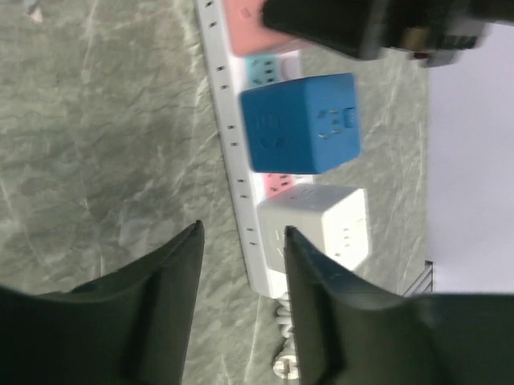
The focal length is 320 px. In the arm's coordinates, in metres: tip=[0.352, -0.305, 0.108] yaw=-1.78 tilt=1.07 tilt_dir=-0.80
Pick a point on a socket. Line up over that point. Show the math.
Socket: pixel (329, 214)
Where the gripper would land: (149, 213)
Error right in the picture ≈ 0.083 m
Error up in the picture ≈ 0.000 m
Picture right, in the arm's axes = (cos(yaw), sin(yaw)) = (cos(-1.78), sin(-1.78)) = (-0.208, -0.978)
Picture up, in the arm's axes = (-sin(yaw), cos(yaw)) = (0.978, -0.208)
Move = error right × picture right + error up × picture up = 0.083 × (-0.208, -0.978) + 0.000 × (0.978, -0.208) = (-0.017, -0.081) m
Goal = tip + move = (0.352, -0.305) + (-0.017, -0.081) = (0.335, -0.386) m
Length of the move = √((-0.017)² + (-0.081)²) = 0.083 m
Already lined up (within 0.02 m)? 0.083 ≥ 0.02, so no
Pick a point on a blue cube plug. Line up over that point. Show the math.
Blue cube plug: pixel (300, 120)
Where the gripper would land: (149, 213)
Error right in the picture ≈ 0.052 m
Error up in the picture ≈ 0.059 m
Picture right, in the arm's axes = (cos(yaw), sin(yaw)) = (cos(-1.78), sin(-1.78)) = (-0.208, -0.978)
Picture up, in the arm's axes = (-sin(yaw), cos(yaw)) = (0.978, -0.208)
Move = error right × picture right + error up × picture up = 0.052 × (-0.208, -0.978) + 0.059 × (0.978, -0.208) = (0.047, -0.063) m
Goal = tip + move = (0.352, -0.305) + (0.047, -0.063) = (0.399, -0.368) m
Length of the move = √(0.047² + (-0.063)²) = 0.079 m
Already lined up (within 0.02 m)? 0.079 ≥ 0.02, so no
